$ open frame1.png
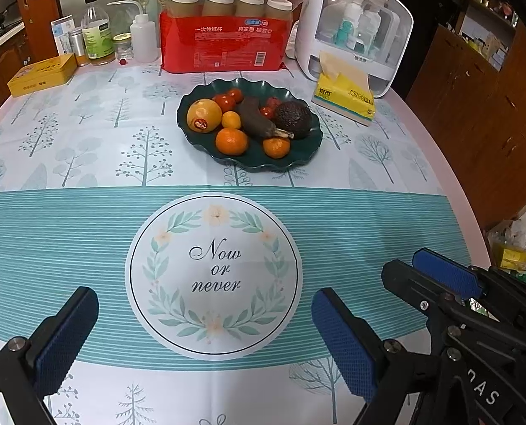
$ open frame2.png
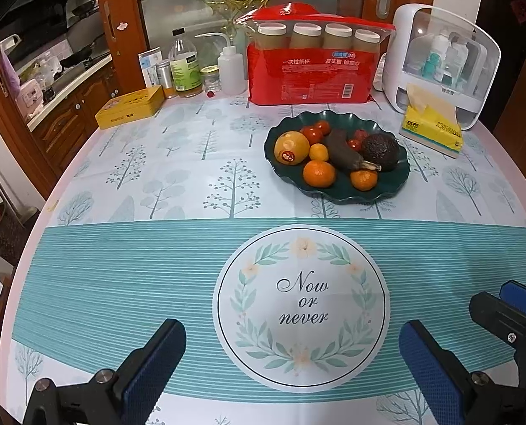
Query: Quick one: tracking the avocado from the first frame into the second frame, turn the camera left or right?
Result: right
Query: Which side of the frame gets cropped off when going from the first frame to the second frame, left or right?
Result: right
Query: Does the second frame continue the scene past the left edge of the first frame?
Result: yes
